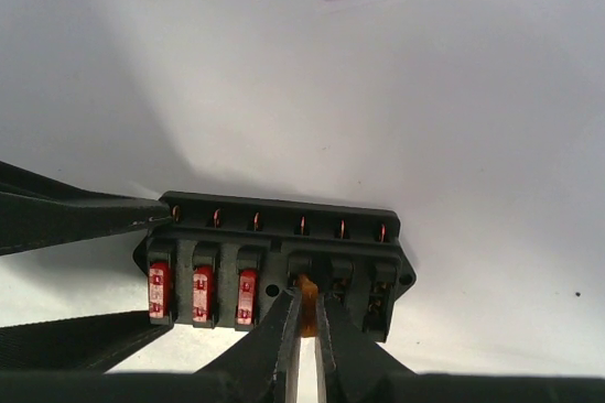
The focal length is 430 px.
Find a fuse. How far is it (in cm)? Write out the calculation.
Pixel: (160, 272)
Edges: (159, 262), (159, 317)
Span in pixels = 317 - 262 = 55 px
Real span ≈ 2.0 cm
Distance from the camera = focal length · real span / span in pixels = 430 · 2.0 / 55 = 15.6 cm
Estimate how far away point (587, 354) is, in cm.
20.1
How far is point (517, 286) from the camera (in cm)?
18.7
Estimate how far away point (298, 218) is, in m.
0.164
